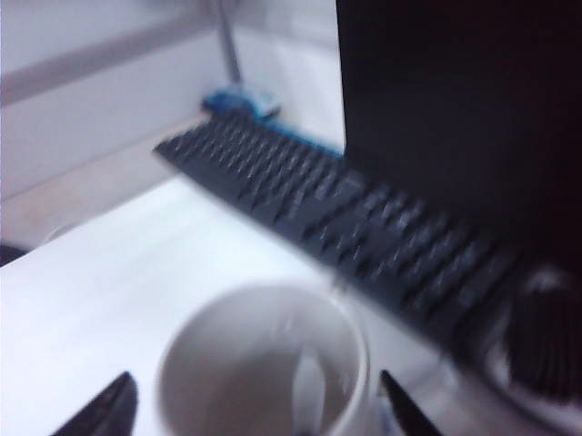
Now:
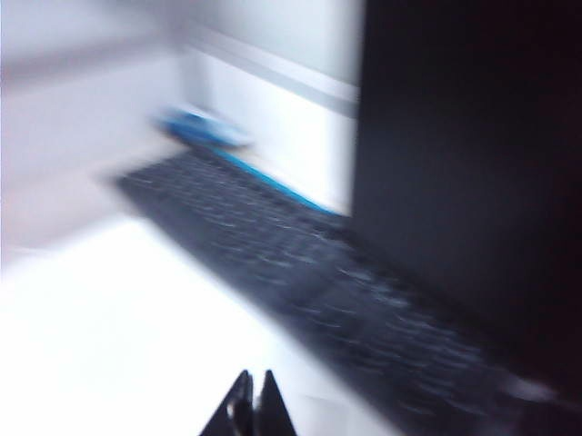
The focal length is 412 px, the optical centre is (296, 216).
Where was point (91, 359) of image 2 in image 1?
[146, 288]
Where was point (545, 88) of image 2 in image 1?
out of view
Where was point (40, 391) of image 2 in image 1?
[106, 314]
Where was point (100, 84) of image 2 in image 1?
[142, 71]
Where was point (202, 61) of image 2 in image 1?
[230, 39]
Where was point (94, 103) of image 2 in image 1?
[138, 89]
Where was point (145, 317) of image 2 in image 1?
[189, 255]
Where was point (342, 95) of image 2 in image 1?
hidden
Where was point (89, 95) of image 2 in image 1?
[133, 82]
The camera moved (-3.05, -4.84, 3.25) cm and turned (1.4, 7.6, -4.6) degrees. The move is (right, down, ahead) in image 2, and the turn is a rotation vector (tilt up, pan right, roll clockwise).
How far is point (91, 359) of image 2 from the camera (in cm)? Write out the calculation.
In image 1: (146, 288)
Lens distortion: small
Without the rotation = (146, 288) rotated by (-1.4, -7.6, 4.6) degrees = (74, 288)
Disparity in y = 288 − 359 = -71 px
Pixels from centre = 288 − 216 = 72 px
Depth = (focal length × move down − pixels from centre × move ahead) / disparity = (412 × (-4.84) − 72 × 3.25) / (-71) = (-1994.08 − 234) / (-71) = -2228.08 / (-71) = 31.4 cm
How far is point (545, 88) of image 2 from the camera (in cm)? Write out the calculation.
In image 1: out of view, so can't triangulate
Depth ≈ 15.4 cm
